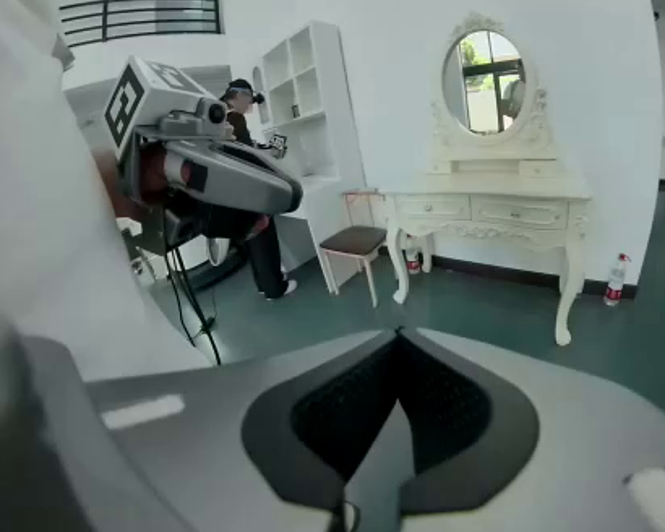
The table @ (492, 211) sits 92.5 cm from the camera.
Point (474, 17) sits 74.4 cm from the camera.
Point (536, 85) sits 72.9 cm from the camera.
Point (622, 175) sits 62.8 cm from the camera.
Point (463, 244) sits 164.0 cm from the camera.
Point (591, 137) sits 66.2 cm from the camera.
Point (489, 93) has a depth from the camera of 99.0 cm.
